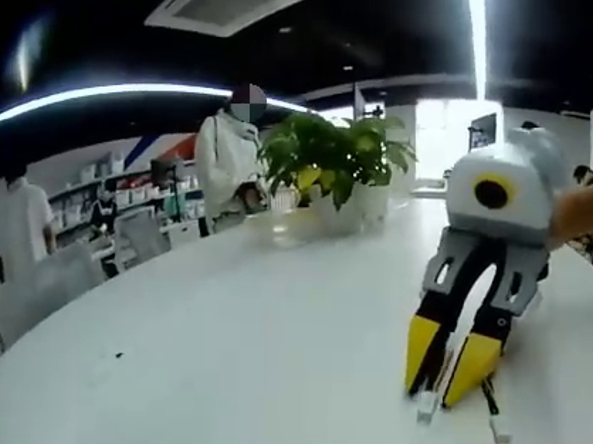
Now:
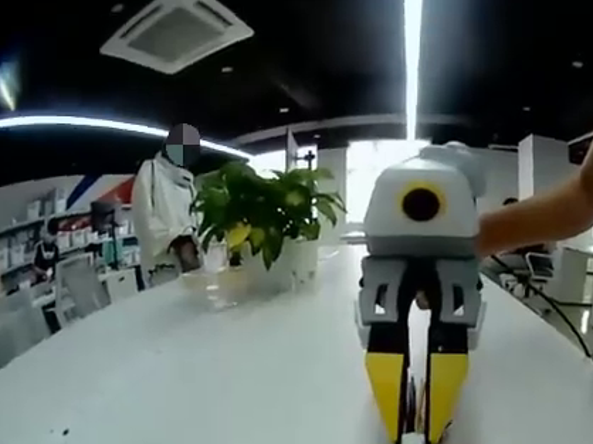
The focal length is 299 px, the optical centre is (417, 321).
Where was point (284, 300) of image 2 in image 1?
[352, 241]
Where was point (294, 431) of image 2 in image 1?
[354, 356]
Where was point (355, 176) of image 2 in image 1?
[424, 133]
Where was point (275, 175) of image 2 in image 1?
[346, 122]
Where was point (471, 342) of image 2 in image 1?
moved
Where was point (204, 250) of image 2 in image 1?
[272, 194]
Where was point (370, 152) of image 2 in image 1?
[440, 110]
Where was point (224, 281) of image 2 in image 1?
[292, 223]
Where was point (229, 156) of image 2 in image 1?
[294, 112]
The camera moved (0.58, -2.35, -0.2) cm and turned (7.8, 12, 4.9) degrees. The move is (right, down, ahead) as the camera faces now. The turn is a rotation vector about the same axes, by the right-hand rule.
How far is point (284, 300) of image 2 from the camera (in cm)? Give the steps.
Match in image 1: (352, 241)
Lens distortion: too large to triangulate
Depth by eye ≈ 58.7 cm
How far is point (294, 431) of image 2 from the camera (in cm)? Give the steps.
Match in image 1: (354, 356)
Lens distortion: too large to triangulate
Depth by eye ≈ 21.1 cm
